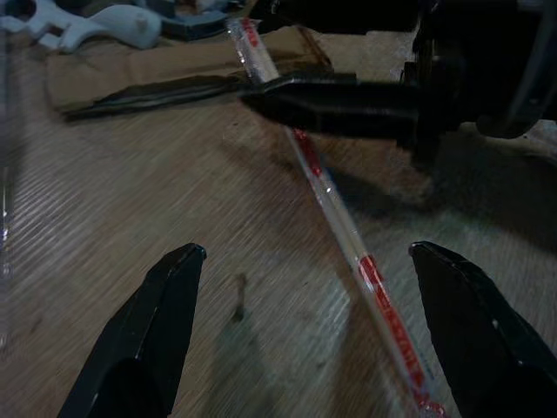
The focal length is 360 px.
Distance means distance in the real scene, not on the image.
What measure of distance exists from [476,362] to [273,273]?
0.261 feet

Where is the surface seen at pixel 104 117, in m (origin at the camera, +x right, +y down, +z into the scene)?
(-0.088, -0.045, 0.175)

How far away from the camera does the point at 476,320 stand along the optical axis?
73 millimetres

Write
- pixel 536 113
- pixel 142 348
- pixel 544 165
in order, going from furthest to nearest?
1. pixel 544 165
2. pixel 536 113
3. pixel 142 348

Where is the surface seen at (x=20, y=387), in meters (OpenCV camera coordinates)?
(-0.081, 0.055, 0.109)

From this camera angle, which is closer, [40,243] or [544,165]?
[40,243]

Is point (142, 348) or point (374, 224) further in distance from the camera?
point (374, 224)

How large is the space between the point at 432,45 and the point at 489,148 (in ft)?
0.311

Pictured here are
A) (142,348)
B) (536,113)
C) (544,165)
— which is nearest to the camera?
(142,348)

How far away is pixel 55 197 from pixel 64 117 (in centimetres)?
4.7

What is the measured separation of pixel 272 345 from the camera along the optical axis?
0.124 metres

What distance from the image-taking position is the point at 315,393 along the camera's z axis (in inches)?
4.60

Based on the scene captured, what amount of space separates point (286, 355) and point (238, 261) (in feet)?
0.129

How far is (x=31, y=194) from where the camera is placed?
0.484 feet

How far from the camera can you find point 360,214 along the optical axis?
0.158 metres

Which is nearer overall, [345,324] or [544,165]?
[345,324]

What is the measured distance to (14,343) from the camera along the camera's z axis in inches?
4.58

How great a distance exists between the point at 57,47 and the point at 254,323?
17.5cm

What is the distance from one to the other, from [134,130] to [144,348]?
134mm

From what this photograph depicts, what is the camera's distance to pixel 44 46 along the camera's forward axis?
0.646ft

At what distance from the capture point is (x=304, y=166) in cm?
15.4

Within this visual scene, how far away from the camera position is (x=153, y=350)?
0.067 meters

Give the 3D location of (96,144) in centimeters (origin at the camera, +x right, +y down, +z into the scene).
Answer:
(-8.7, -3.0, 16.6)
